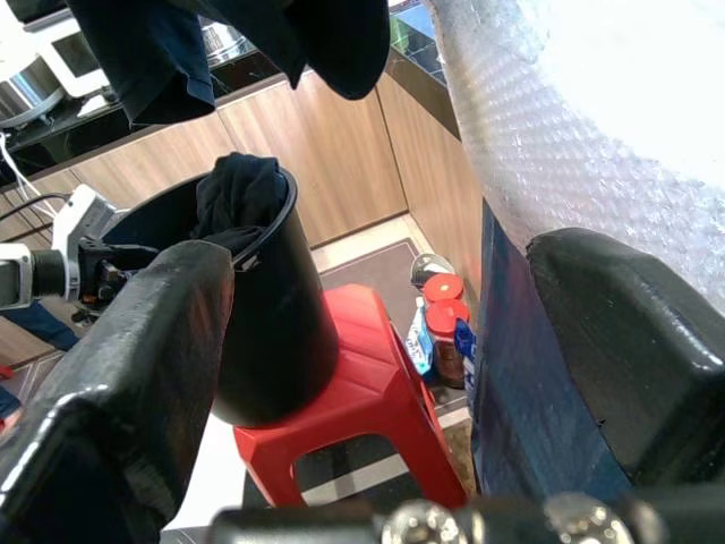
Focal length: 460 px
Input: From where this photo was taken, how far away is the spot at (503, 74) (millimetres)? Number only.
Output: 234
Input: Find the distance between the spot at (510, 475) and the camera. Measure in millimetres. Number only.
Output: 524
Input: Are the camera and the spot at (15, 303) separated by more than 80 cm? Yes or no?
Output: no
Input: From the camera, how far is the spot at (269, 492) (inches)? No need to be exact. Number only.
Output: 25
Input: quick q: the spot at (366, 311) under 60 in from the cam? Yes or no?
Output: yes
